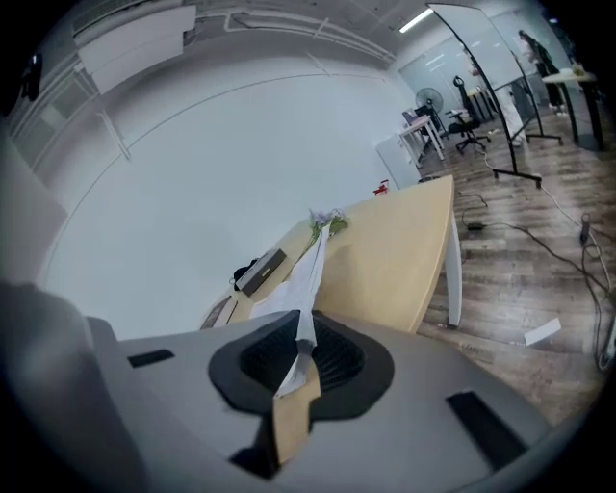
Input: How far from the camera would you say the point at (304, 127) is?
Output: The point at (304, 127) appears at a camera distance of 1.240 metres.
Input: From where this photo was taken, how far away is the point at (435, 172)?
Output: The distance from the camera to the point at (435, 172) is 1.762 metres.
Input: Depth reading at the point at (187, 193)?
Output: The point at (187, 193) lies at roughly 0.798 metres from the camera.
Input: Tell me how far into the scene the point at (229, 263) sits, measured from the camera.
Output: The distance between the lens and the point at (229, 263) is 0.932 metres.
Input: What's the range from the camera to the point at (269, 246)?
Output: The camera sees the point at (269, 246) at a depth of 1.067 metres.
Input: Estimate how far from the lens the point at (273, 190) is.
Output: Along the camera's viewing axis, the point at (273, 190) is 1.093 metres out.
